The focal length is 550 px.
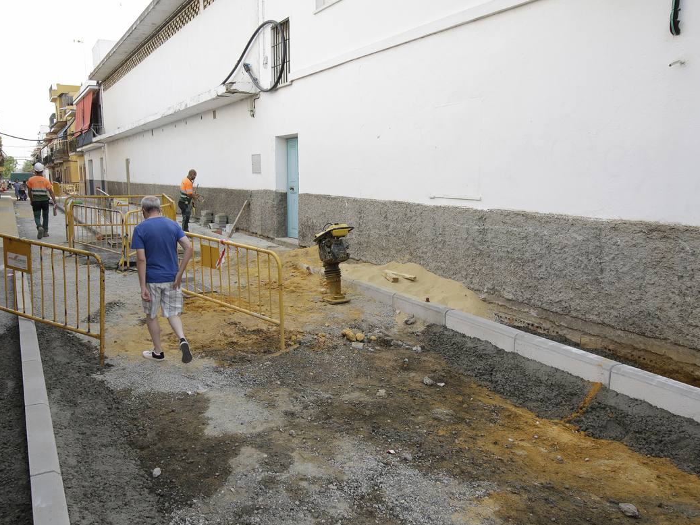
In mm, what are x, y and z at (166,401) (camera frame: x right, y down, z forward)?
(-1673, 1270, 4902)

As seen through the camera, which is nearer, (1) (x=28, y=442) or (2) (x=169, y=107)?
(1) (x=28, y=442)

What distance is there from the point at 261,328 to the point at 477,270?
3037 millimetres

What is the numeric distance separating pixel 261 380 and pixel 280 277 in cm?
121

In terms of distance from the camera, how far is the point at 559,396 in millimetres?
5208

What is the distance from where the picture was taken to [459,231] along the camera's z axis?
7.92 metres

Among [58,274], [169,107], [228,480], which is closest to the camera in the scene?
[228,480]

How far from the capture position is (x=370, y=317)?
25.2 ft

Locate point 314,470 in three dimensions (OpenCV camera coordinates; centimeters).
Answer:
(-26, 148, 387)

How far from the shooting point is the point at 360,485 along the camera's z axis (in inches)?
147

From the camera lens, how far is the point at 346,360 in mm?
6114

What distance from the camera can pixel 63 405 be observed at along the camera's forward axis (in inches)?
184

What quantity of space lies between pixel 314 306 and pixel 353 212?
9.44 ft

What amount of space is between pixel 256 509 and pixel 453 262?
5310mm

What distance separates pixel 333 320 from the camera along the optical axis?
24.7ft

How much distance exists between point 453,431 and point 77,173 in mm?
61491

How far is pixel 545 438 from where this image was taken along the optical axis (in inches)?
179

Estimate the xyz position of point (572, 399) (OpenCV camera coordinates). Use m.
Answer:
(2.03, 1.26, 5.13)

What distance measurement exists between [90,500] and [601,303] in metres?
5.14

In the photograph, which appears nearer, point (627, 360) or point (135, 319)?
point (627, 360)

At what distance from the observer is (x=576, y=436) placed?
4.64 metres

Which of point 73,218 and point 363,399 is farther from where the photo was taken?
point 73,218

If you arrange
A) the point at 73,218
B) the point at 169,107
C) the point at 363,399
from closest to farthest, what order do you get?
1. the point at 363,399
2. the point at 73,218
3. the point at 169,107
